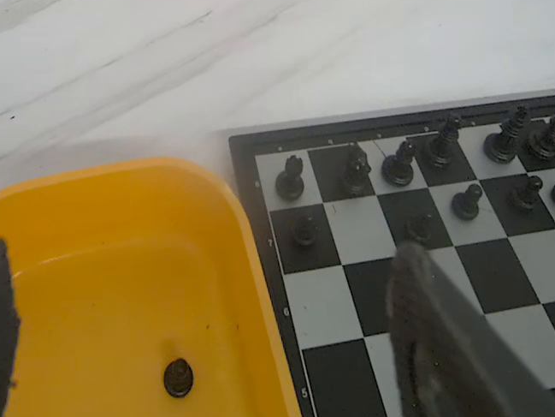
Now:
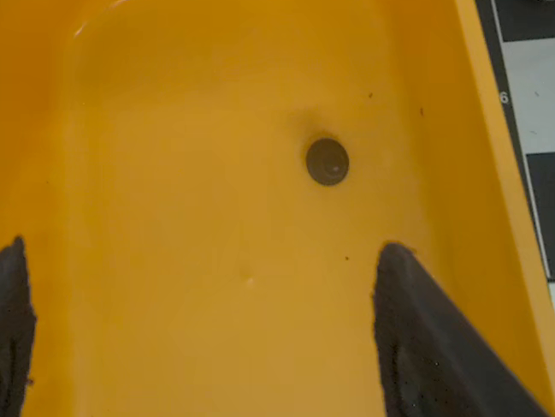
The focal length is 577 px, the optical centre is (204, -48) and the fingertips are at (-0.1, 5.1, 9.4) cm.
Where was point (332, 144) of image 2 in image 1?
[182, 364]
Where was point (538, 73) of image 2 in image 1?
[305, 293]
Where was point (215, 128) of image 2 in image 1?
[99, 360]
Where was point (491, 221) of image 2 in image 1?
[276, 402]
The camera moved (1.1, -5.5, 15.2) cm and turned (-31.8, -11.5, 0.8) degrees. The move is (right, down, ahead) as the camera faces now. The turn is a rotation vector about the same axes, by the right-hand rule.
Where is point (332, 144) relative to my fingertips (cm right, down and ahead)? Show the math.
Match in image 1: (182, 364)
Lens distortion: small, but non-square pixels can throw off triangulation
Depth by eye ≈ 21.6 cm
Right of the camera ≈ 4.8 cm
Down from the camera ≈ 6.7 cm
Offset = (right, down, depth) − fingertips = (4.8, 6.7, 21.6) − (-0.1, 5.1, 9.4) = (4.9, 1.6, 12.2) cm
Between the fingers? no
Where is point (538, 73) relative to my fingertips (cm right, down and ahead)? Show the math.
Match in image 1: (305, 293)
Lens distortion: small, but non-square pixels can throw off triangulation
Depth by eye ≈ 20.2 cm
Right of the camera ≈ 11.7 cm
Down from the camera ≈ 4.0 cm
Offset = (right, down, depth) − fingertips = (11.7, 4.0, 20.2) − (-0.1, 5.1, 9.4) = (11.8, -1.1, 10.8) cm
Between the fingers? no
